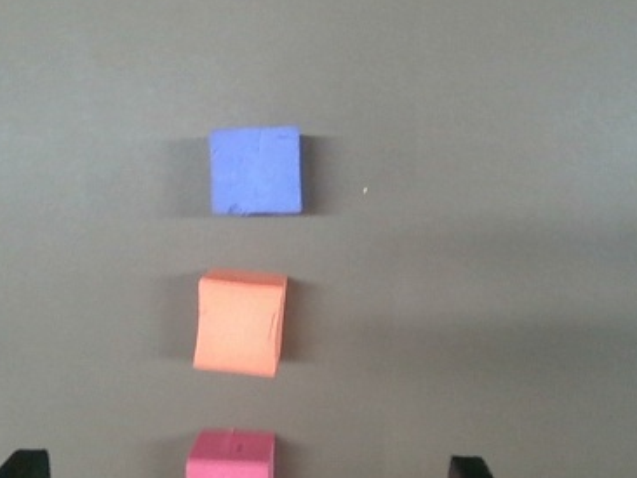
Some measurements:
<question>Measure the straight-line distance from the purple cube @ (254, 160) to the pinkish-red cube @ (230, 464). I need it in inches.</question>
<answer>8.6 inches</answer>
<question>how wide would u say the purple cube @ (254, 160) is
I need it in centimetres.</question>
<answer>6.1 centimetres</answer>
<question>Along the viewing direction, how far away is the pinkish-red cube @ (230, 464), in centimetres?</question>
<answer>48.2 centimetres</answer>
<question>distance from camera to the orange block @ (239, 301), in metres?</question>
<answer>0.480 metres</answer>
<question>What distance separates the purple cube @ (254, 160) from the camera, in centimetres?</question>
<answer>46.4 centimetres</answer>
